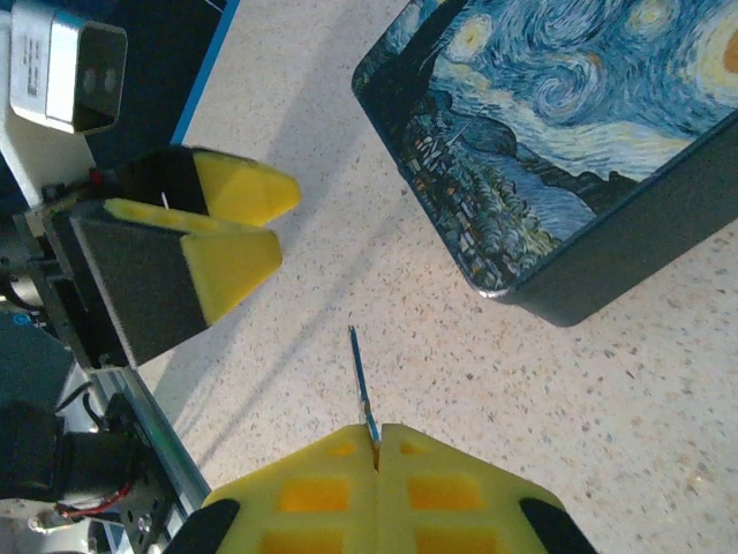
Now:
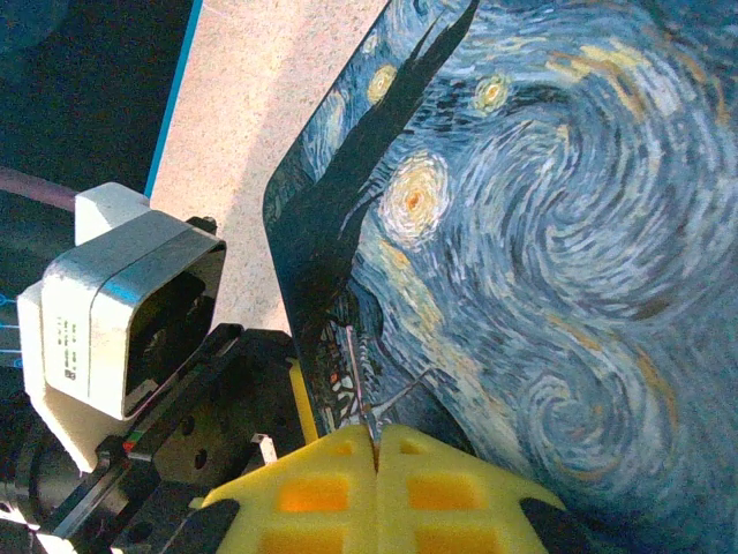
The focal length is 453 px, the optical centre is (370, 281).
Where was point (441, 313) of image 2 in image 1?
[489, 80]
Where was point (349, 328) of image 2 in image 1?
[428, 113]
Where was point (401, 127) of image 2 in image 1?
[461, 9]
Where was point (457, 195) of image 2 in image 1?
[496, 27]
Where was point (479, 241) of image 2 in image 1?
[509, 42]
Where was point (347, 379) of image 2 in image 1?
[428, 138]
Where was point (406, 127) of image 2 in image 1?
[464, 8]
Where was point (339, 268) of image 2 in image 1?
[419, 88]
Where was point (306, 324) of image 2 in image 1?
[394, 126]
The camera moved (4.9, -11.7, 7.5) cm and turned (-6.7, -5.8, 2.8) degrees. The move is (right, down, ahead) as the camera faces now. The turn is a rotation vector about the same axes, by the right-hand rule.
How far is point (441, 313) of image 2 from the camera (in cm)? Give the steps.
In image 1: (489, 80)
Lens distortion: small
Corrected for the turn = (489, 80) rotated by (6.7, 5.8, -2.8) degrees = (537, -3)
Disparity in y = -3 - 313 = -316 px
Pixels from centre = -3 - 281 = -284 px
Depth = (focal length * move down - pixels from centre * move ahead) / disparity = (453 * (-11.7) - (-284) * 7.5) / (-316) = (-5300.1 - (-2130)) / (-316) = -3170.1 / (-316) = 10.0 cm
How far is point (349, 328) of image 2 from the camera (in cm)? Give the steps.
In image 1: (428, 113)
Lens distortion: small
Corrected for the turn = (428, 113) rotated by (6.7, 5.8, -2.8) degrees = (470, 42)
Disparity in y = 42 - 328 = -286 px
Pixels from centre = 42 - 281 = -239 px
Depth = (focal length * move down - pixels from centre * move ahead) / disparity = (453 * (-11.7) - (-239) * 7.5) / (-286) = (-5300.1 - (-1792.5)) / (-286) = -3507.6 / (-286) = 12.3 cm
